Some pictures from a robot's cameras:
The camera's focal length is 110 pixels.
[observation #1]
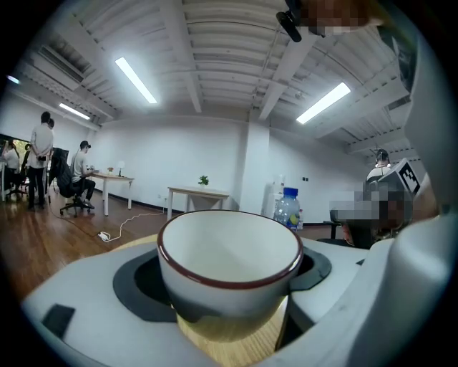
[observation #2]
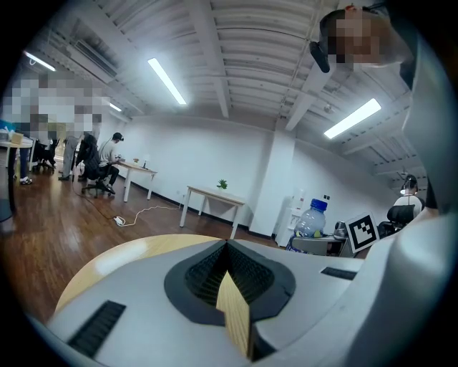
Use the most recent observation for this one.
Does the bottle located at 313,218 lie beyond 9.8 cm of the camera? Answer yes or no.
Yes
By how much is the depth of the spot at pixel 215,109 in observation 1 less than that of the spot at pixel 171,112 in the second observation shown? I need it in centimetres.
46
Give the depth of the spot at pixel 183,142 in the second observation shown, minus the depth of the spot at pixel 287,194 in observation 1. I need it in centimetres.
255
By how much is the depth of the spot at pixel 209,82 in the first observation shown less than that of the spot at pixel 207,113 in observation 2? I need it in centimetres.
92
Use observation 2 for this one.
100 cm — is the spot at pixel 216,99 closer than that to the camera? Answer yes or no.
No
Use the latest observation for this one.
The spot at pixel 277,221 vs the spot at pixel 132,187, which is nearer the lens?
spot at pixel 277,221
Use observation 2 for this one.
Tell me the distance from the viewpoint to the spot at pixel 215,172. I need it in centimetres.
266
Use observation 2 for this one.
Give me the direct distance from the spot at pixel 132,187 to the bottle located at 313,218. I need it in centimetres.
409
